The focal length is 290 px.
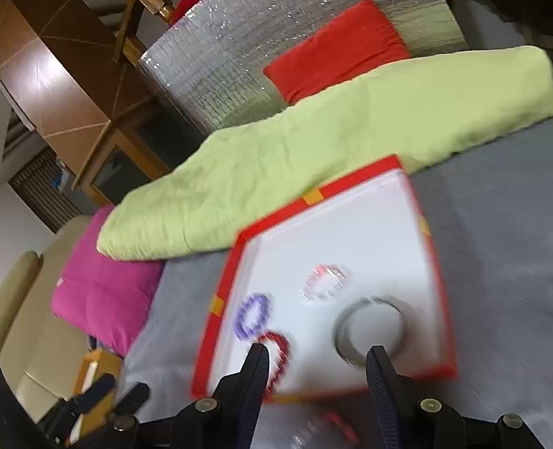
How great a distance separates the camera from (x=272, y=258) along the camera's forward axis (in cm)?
38.0

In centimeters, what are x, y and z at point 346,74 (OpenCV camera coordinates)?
(17.6, -42.9, 70.1)

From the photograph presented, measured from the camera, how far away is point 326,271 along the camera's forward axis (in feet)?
0.95

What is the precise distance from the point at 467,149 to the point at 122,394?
707mm

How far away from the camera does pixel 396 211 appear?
0.29 m

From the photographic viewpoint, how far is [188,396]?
29.9 cm

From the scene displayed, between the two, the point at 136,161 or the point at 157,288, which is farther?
the point at 136,161

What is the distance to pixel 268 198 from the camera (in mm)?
422

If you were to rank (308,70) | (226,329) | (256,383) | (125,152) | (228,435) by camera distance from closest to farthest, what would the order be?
1. (228,435)
2. (256,383)
3. (226,329)
4. (308,70)
5. (125,152)

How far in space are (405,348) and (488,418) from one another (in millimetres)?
84

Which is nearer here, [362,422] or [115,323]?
[362,422]

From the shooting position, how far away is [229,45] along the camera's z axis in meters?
0.80

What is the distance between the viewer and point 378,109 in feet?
1.22

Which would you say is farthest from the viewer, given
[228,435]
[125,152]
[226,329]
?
[125,152]

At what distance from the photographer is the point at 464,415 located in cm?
11.7

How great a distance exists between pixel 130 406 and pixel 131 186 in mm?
1003

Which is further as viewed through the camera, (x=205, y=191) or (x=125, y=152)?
(x=125, y=152)

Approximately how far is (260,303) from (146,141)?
0.86 m

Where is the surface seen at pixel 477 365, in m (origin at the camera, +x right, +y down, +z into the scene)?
(0.132, 0.088, 0.135)

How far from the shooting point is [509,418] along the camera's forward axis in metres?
0.05

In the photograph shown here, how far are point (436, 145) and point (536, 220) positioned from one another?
0.16m

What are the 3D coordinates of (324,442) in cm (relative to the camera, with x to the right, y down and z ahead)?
(3.1, 15.9, 16.2)

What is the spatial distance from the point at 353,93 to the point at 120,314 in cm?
62.0
